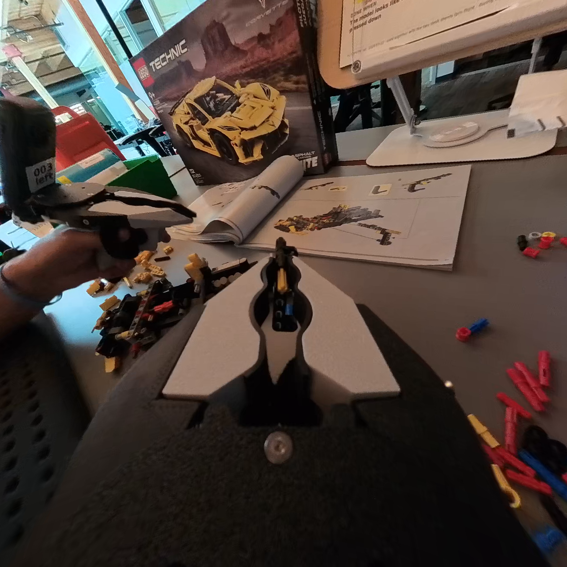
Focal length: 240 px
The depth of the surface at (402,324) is 19.1 cm.
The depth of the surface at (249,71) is 37.7 cm.
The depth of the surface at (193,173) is 61.6 cm.
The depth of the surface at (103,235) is 26.6 cm.
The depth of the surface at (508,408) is 13.2 cm.
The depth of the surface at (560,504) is 10.7 cm.
